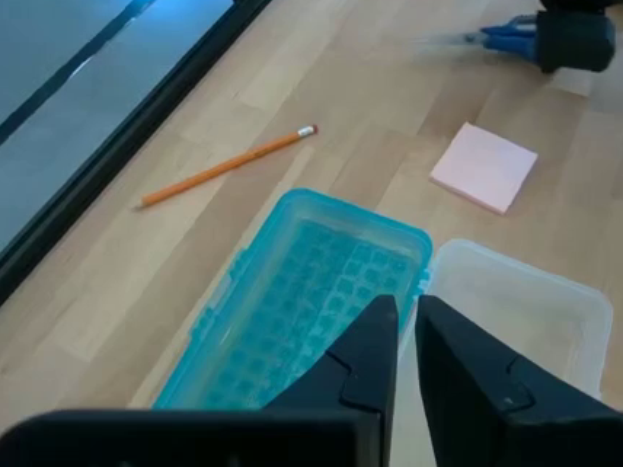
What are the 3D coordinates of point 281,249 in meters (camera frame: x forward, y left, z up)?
(0.402, 0.024, -0.014)

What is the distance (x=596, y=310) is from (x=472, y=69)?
28.6 cm

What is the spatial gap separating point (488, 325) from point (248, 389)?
0.614ft

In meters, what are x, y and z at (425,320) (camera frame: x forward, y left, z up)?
(0.090, -0.022, -0.017)

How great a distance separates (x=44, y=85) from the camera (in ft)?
6.068

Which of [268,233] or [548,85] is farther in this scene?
[548,85]

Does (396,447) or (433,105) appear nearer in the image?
(396,447)

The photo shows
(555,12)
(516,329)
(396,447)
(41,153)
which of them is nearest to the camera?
(396,447)

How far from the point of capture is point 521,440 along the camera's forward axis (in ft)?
0.160

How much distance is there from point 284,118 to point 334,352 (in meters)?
0.435

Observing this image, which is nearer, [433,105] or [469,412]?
[469,412]

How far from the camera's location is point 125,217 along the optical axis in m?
0.449

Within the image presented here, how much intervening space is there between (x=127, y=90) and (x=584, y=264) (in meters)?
1.755

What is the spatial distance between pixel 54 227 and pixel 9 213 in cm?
135.9

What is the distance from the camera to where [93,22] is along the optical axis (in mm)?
2011

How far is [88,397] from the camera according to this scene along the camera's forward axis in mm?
370

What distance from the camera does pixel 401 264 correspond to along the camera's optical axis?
15.14 inches

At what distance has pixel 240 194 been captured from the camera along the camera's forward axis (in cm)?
44.7

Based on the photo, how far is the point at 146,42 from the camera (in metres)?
1.903

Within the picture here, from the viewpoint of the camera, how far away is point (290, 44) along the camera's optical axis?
543mm

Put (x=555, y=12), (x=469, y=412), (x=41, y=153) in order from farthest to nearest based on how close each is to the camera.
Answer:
1. (x=41, y=153)
2. (x=555, y=12)
3. (x=469, y=412)

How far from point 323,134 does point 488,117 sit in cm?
16.6

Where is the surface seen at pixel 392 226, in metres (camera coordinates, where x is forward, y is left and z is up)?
(0.382, -0.067, 0.006)
